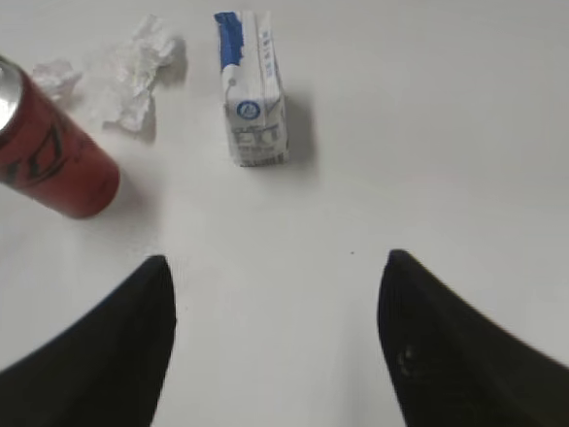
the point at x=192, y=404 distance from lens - 32.4 cm
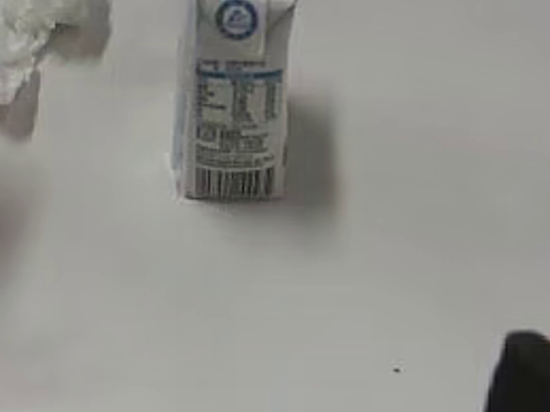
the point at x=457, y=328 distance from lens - 38.2 cm
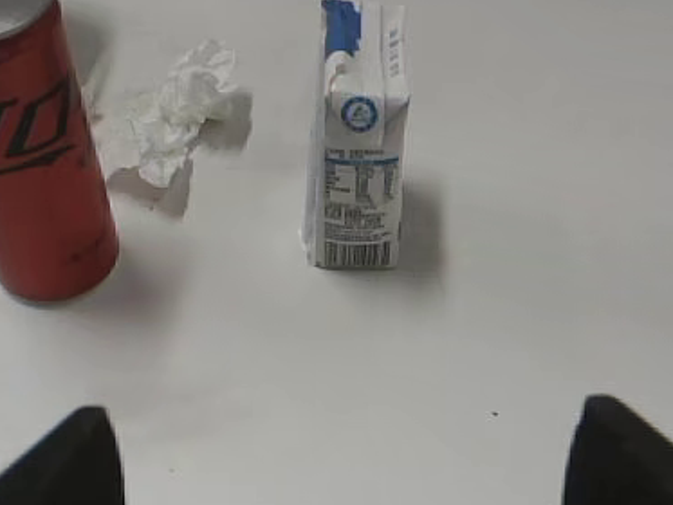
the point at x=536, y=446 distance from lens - 35.5 cm
